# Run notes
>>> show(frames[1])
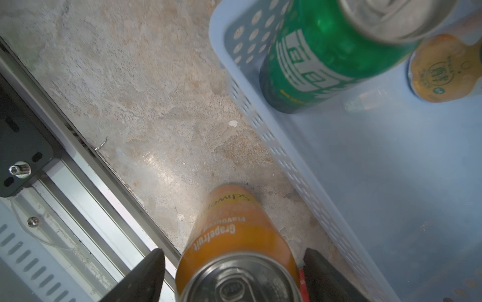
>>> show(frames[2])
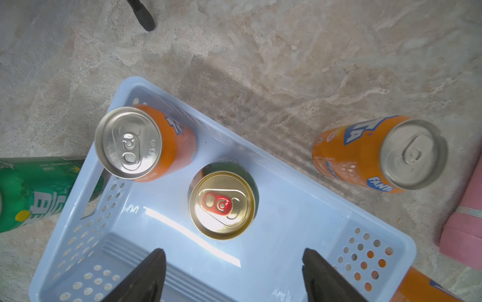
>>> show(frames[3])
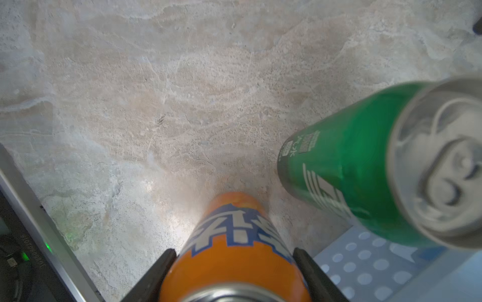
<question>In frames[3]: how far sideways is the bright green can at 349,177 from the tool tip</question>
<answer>Close to 4.7 cm to the right.</answer>
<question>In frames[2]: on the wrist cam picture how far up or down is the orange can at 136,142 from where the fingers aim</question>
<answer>Just 3.6 cm up.</answer>
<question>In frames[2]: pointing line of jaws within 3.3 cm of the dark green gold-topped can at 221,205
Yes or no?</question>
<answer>Yes</answer>
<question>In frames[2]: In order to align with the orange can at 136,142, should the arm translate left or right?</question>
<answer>I'm going with left.</answer>
